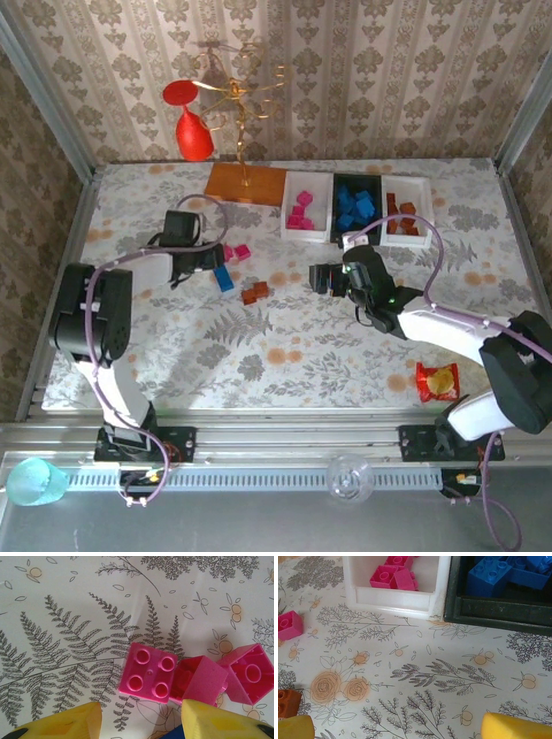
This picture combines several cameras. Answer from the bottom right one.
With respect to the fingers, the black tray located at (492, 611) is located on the right.
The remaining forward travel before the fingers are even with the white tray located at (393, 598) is 6.0 inches.
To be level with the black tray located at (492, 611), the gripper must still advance 4.4 inches.
